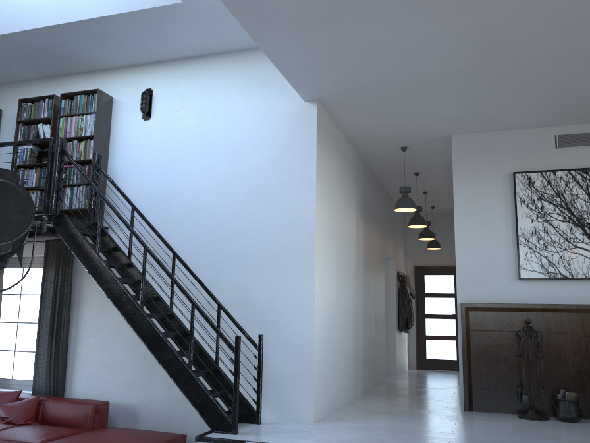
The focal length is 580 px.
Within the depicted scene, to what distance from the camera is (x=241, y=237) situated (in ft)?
20.6

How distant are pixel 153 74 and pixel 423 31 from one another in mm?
3548

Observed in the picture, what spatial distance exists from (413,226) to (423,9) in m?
5.25

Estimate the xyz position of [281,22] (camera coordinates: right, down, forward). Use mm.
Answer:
(-108, -1585, 4626)

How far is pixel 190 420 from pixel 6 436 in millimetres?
1760

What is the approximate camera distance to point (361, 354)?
26.1 ft

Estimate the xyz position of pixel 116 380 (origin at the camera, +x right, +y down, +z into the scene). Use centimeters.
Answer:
(-198, 176, 645)

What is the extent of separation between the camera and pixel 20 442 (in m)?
5.40

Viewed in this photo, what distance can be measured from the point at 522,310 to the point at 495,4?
3.73m

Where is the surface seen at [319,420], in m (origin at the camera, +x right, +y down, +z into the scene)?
(0.24, 1.99, 5.89)

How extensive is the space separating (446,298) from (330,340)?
6.73 m

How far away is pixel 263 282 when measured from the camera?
6106 mm

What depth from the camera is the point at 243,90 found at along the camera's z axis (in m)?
6.56

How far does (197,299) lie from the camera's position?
6.31 m

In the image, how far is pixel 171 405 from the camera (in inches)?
244

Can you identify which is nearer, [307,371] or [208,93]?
[307,371]

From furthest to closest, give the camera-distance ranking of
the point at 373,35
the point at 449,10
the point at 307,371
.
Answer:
the point at 307,371 > the point at 373,35 > the point at 449,10

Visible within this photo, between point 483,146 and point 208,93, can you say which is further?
point 483,146

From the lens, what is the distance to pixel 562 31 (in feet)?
15.5

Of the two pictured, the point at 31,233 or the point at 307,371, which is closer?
the point at 307,371

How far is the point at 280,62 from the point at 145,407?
389 centimetres

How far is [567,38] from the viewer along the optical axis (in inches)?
191

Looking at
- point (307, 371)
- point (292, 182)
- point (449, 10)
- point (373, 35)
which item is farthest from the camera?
point (292, 182)
